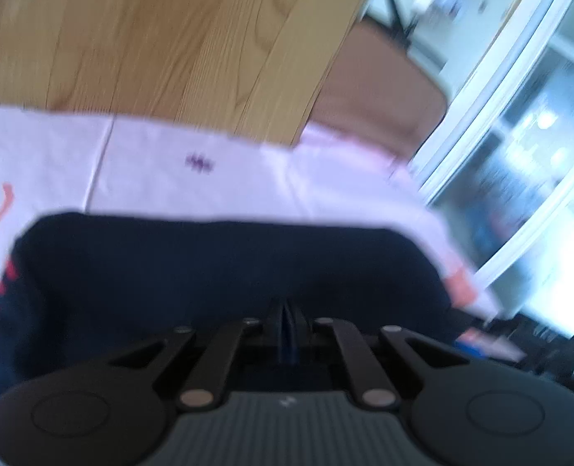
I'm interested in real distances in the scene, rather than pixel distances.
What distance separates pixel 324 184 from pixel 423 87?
0.972 feet

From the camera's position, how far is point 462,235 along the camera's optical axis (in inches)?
25.15

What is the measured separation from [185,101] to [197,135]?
0.050 meters

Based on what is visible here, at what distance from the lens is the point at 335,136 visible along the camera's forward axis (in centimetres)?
50.1

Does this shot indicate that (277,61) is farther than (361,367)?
Yes

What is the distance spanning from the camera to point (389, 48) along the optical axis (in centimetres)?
40.9

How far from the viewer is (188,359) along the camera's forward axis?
0.082 m

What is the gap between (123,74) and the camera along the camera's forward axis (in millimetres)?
298

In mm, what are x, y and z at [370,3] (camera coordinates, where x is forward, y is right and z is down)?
(349, 122, -335)

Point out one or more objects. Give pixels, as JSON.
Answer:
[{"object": "white-framed window", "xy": [528, 136]}]

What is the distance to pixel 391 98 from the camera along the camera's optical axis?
0.489 metres

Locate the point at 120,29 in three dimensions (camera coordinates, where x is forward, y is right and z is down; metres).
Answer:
(0.256, -0.188, -0.230)

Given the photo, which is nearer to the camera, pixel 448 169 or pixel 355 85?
pixel 355 85

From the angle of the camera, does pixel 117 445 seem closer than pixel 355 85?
Yes

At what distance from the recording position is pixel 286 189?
375 millimetres

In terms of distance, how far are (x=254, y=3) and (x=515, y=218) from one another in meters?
0.615

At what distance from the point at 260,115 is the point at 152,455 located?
17.06 inches

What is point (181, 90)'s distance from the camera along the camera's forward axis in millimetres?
349
